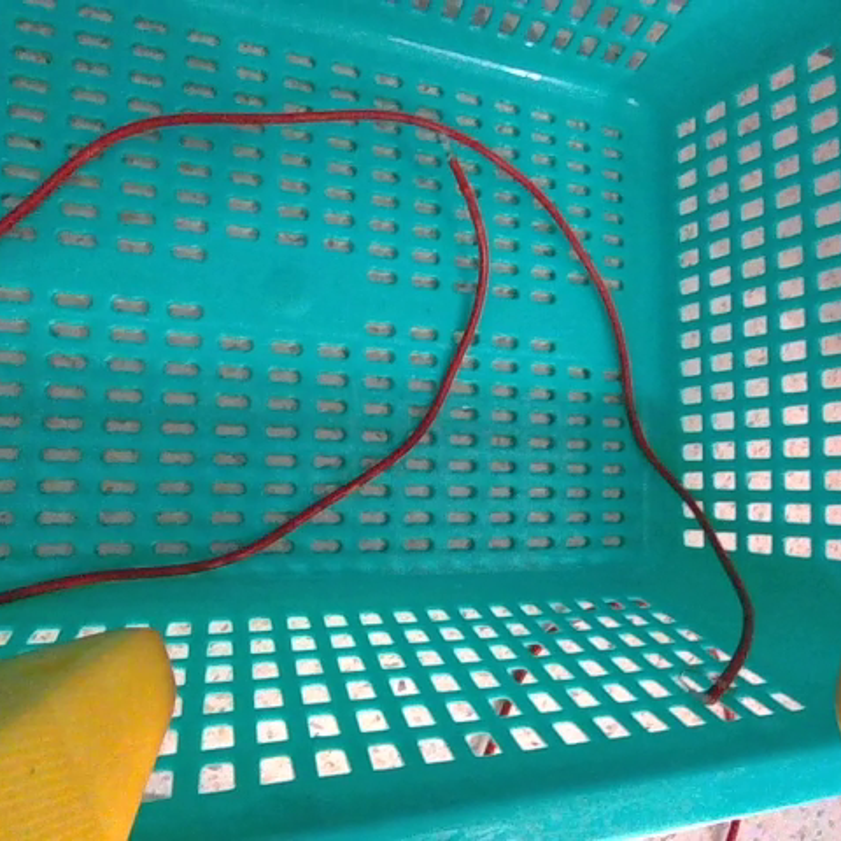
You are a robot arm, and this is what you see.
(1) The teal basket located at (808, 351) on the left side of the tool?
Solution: no
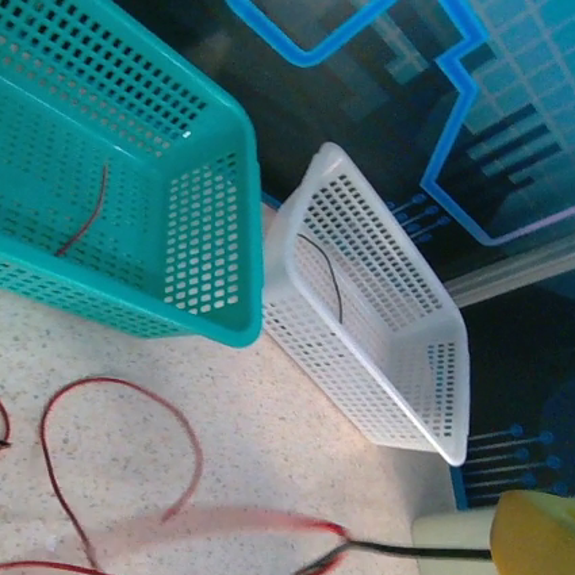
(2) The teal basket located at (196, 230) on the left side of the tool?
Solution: yes
